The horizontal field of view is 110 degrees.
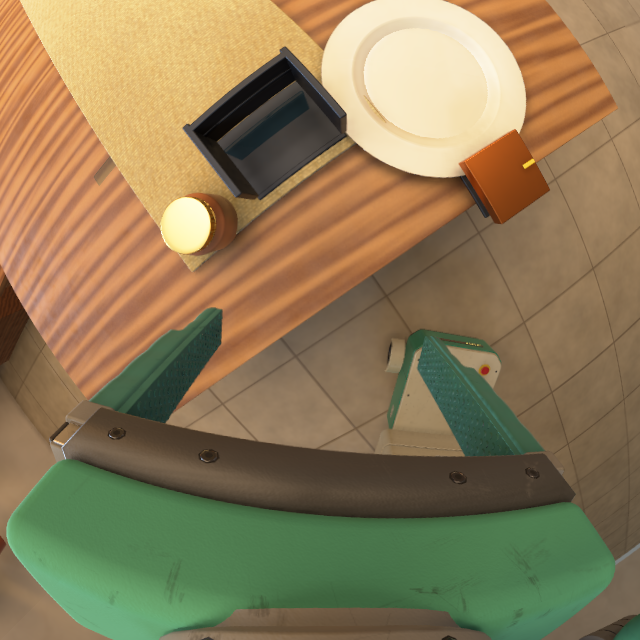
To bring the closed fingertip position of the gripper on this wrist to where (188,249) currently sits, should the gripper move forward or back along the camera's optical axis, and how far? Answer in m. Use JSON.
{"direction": "forward", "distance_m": 0.199}

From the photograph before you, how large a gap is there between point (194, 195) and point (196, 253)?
0.081m

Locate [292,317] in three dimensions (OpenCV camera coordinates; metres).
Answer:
(-0.044, -0.004, 0.530)

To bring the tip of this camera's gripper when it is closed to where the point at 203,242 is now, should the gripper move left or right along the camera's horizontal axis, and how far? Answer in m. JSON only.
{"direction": "left", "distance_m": 0.152}

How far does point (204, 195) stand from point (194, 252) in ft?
0.267

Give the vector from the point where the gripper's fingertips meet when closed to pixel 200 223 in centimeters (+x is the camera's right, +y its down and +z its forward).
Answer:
(-15.5, -13.6, 18.7)

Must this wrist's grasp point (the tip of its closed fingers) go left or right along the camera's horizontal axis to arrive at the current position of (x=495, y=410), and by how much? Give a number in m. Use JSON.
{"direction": "right", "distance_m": 0.071}

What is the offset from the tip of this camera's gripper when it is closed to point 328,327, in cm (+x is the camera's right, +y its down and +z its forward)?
(3.2, 1.7, 113.0)

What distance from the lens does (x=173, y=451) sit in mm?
66

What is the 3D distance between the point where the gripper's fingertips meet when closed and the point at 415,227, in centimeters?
33.4

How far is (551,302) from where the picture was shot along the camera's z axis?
4.001ft

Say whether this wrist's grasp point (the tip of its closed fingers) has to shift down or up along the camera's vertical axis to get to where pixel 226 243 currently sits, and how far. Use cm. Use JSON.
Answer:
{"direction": "up", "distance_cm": 12.6}

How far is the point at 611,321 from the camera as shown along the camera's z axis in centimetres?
121.1

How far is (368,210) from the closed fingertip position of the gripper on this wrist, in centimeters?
32.1

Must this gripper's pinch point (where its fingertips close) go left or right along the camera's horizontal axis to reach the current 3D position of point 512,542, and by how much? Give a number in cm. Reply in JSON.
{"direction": "right", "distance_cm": 3.7}

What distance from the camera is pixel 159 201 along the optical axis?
475 mm

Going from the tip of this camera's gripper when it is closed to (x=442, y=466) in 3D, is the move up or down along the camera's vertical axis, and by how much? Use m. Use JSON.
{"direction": "down", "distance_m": 0.024}

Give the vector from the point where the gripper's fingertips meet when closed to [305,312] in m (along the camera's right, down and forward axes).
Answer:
(-0.025, -0.025, 0.318)

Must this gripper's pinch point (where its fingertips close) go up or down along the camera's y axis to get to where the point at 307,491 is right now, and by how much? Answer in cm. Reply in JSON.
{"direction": "down", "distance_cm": 2.2}

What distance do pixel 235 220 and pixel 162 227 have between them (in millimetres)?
111
